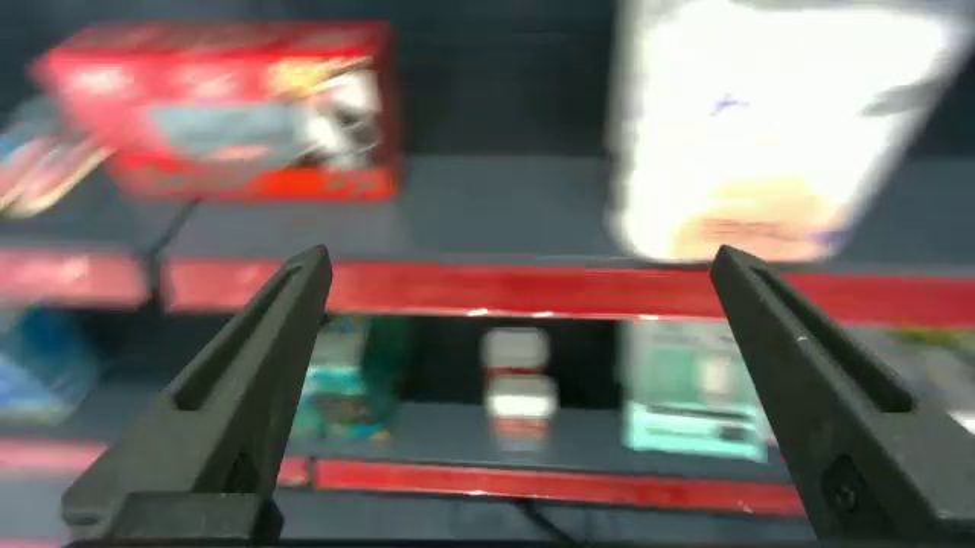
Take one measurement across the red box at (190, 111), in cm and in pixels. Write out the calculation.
Physical size ≈ 24.3 cm
Opposite edges: (64, 111), (395, 111)
Size in pixels = 395 − 64 = 331 px
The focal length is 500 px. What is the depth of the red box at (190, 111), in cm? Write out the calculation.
Depth = focal length × physical size / size in pixels = 500 × 24.3 / 331 = 36.7 cm
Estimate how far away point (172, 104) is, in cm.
36.6
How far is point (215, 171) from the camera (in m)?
0.407
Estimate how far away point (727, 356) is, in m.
0.649
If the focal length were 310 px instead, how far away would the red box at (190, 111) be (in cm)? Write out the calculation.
Depth = focal length × physical size / size in pixels = 310 × 24.3 / 331 = 22.8 cm
